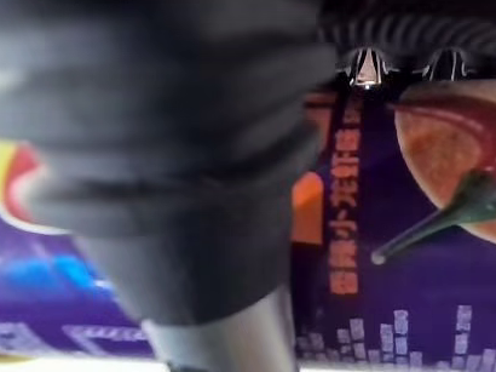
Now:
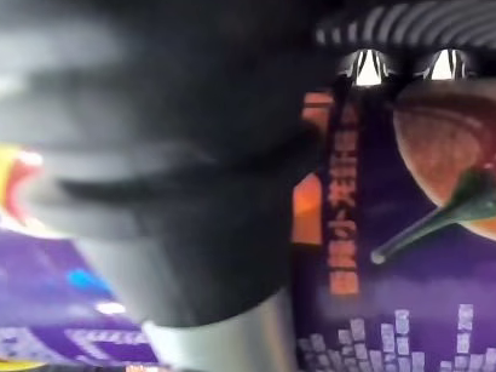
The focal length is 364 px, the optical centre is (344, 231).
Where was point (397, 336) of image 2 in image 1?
moved
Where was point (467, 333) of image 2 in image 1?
moved
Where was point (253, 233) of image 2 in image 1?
on the gripper
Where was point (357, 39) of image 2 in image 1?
on the gripper
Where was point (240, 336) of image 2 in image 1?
moved
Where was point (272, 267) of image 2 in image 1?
on the gripper
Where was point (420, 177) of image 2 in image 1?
moved
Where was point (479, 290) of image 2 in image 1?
moved
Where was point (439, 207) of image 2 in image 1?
moved
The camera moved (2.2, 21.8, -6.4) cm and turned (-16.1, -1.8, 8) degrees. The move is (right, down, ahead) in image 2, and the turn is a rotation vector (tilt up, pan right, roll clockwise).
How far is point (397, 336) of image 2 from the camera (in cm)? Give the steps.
Same point in image 1: it moved, so can't triangulate
Depth ≈ 7.7 cm
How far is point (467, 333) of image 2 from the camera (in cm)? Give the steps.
Same point in image 1: it moved, so can't triangulate
Depth ≈ 7.5 cm
